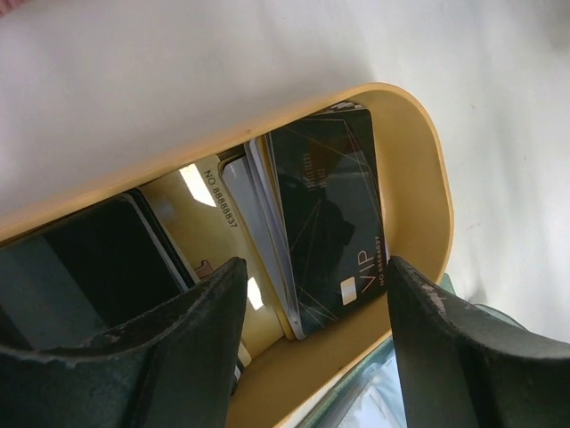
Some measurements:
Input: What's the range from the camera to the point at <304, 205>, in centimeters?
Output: about 15.0 centimeters
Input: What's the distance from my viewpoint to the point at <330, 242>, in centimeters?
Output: about 15.9 centimeters
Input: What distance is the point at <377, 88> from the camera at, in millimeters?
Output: about 139 millimeters
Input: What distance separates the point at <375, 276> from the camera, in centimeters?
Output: about 17.6 centimeters
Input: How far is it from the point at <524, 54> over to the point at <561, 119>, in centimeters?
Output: about 7.8 centimeters
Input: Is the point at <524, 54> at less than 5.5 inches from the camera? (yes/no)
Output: no
